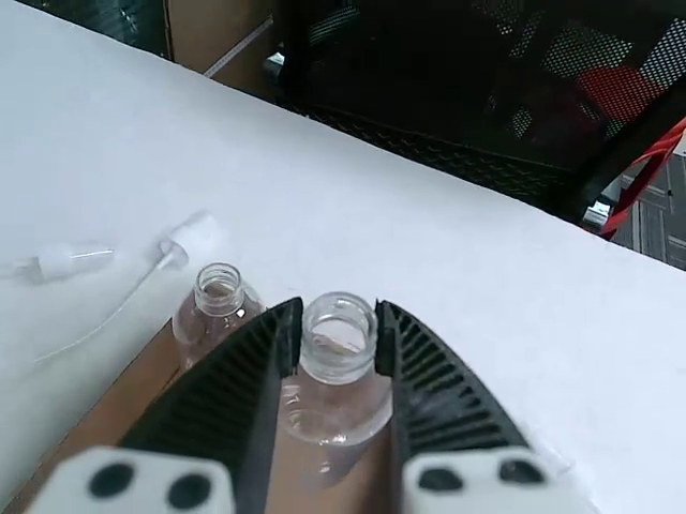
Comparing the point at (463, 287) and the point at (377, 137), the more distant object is the point at (377, 137).
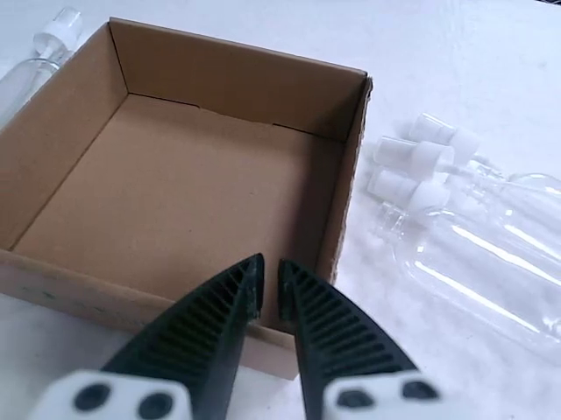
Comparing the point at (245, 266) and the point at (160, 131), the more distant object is the point at (160, 131).
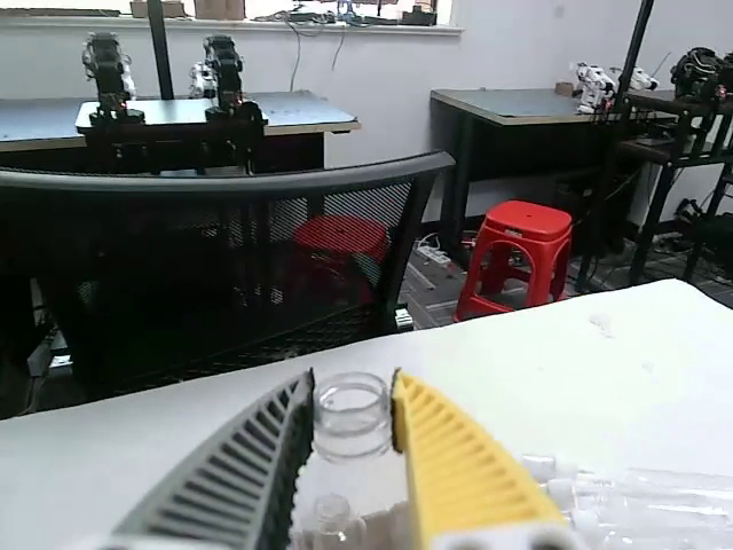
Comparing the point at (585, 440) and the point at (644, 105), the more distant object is the point at (644, 105).
